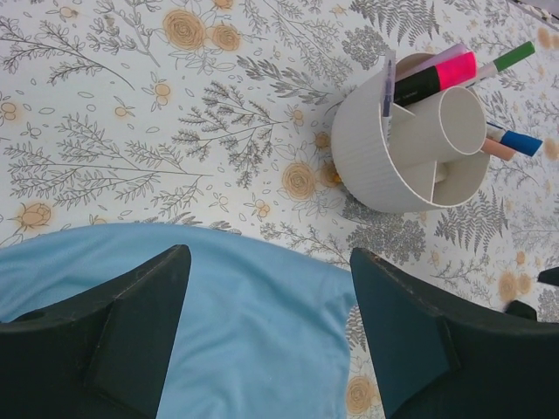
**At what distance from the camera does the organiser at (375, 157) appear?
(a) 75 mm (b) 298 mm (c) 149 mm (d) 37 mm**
(b)

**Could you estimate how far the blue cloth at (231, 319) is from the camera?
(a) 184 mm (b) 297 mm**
(b)

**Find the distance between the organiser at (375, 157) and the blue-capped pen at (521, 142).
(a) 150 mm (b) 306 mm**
(a)

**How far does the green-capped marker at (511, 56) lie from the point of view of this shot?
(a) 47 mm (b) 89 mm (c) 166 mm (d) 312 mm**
(d)

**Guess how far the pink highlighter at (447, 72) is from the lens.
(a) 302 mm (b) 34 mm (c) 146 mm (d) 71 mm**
(a)

